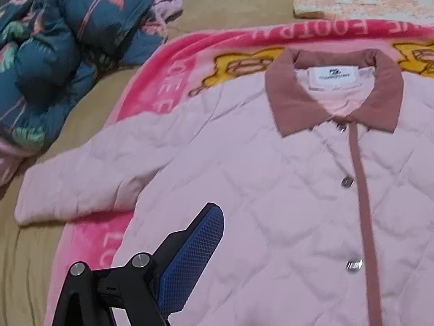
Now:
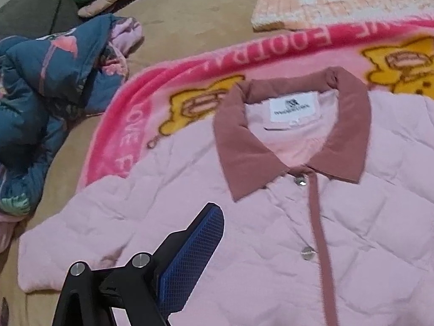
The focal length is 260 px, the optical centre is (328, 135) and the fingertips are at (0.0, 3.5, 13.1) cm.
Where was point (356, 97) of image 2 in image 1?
[392, 71]
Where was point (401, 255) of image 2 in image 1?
[427, 193]
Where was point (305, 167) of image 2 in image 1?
[347, 117]
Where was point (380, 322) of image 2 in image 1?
[412, 242]
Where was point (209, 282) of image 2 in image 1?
[250, 204]
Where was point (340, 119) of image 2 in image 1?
[379, 85]
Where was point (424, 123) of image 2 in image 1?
out of view
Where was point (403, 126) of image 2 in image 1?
[429, 99]
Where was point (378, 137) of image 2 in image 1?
[408, 103]
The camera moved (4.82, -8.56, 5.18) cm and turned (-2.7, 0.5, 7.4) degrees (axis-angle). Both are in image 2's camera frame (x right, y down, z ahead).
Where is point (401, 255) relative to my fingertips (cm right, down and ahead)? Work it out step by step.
In image 1: (427, 193)
Lens distortion: too large to triangulate
Depth ≈ 23.9 cm
Right of the camera ≈ 7.5 cm
Down from the camera ≈ 12.3 cm
From the fingertips = (right, down, depth) − fingertips = (7.5, 12.3, 23.9) − (0.0, 3.5, 13.1) = (7.5, 8.8, 10.8) cm
Would the fingertips close on that exact spot? no
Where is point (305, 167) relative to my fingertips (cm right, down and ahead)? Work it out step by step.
In image 1: (347, 117)
Lens distortion: small
With the camera's turn undone = (347, 117) rotated by (2.7, -0.5, -7.4) degrees = (342, 103)
Parallax in y = 103 − 167 = -64 px
Pixels from centre = 103 − 135 = -32 px
Depth = (focal length × move down − pixels from centre × move ahead) ÷ parallax = (260 × (-8.56) − (-32) × 5.18) ÷ (-64) = (-2225.6 − (-165.76)) ÷ (-64) = -2059.84 ÷ (-64) = 32.2 cm
Right of the camera = (x − centre x) × depth ÷ focal length = (305 − 328) × 32.2 ÷ 260 = -2.8 cm
Down from the camera = (y − centre y) × depth ÷ focal length = (167 − 135) × 32.2 ÷ 260 = 4.0 cm
From the fingertips = (right, down, depth) − fingertips = (-2.8, 4.0, 32.2) − (0.0, 3.5, 13.1) = (-2.8, 0.5, 19.1) cm
Would the fingertips close on that exact spot? no
